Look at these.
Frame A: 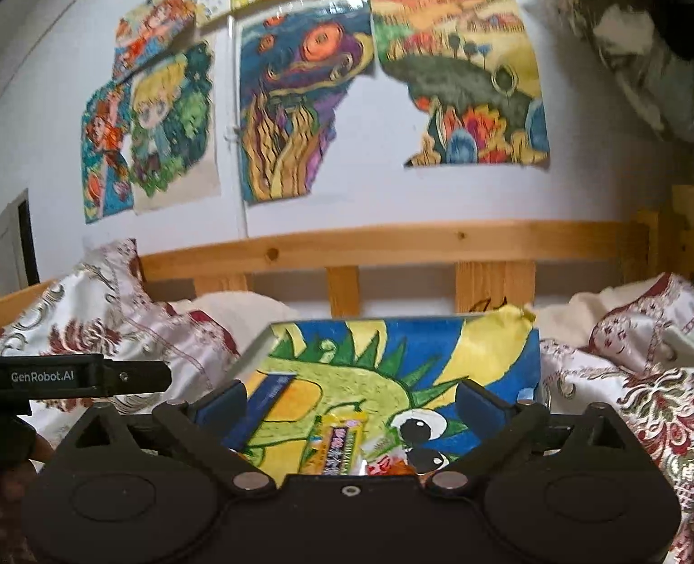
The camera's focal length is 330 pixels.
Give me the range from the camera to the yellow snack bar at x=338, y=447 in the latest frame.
28.1 cm
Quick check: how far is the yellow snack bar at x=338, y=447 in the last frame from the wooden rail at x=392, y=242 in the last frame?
28.3 cm
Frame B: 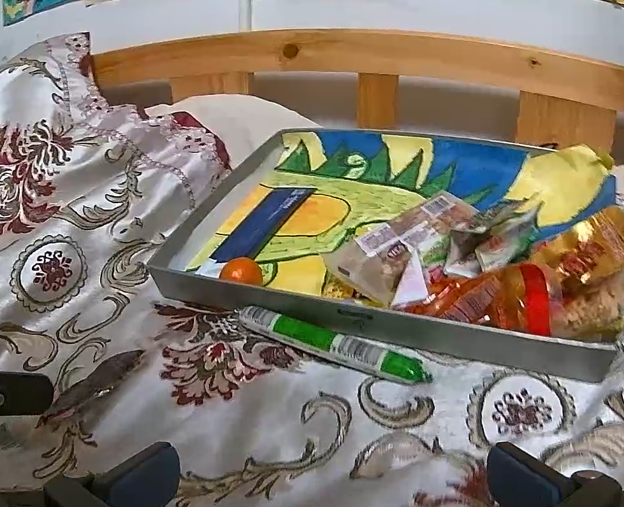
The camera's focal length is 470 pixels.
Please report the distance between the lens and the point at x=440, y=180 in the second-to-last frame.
49.5 cm
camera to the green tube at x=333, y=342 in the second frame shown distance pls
29.6 cm
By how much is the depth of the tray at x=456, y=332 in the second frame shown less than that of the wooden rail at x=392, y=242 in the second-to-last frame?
19.5 cm
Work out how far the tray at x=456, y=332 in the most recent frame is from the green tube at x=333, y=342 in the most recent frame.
7.7 cm
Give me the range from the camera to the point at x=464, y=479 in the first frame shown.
5.3 cm
